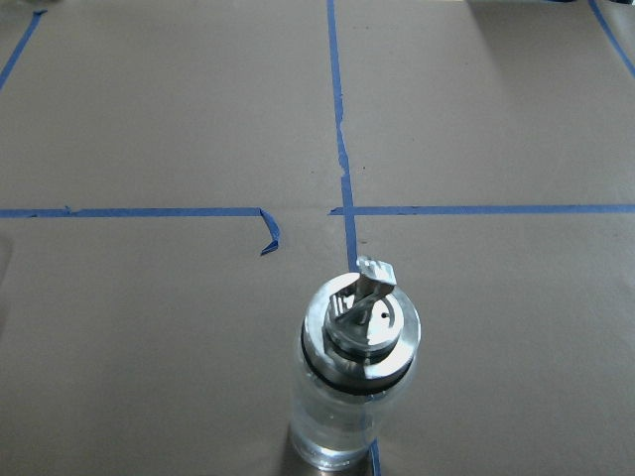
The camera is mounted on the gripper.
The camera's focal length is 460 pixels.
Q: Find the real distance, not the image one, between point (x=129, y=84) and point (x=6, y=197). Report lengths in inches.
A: 8.4 inches
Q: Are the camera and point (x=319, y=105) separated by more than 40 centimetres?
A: Yes
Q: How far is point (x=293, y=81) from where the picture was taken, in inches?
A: 22.5 inches
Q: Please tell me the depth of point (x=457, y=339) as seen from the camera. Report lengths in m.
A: 0.322 metres
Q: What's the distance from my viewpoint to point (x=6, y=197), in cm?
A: 40.0 centimetres
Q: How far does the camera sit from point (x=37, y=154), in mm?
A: 445 millimetres
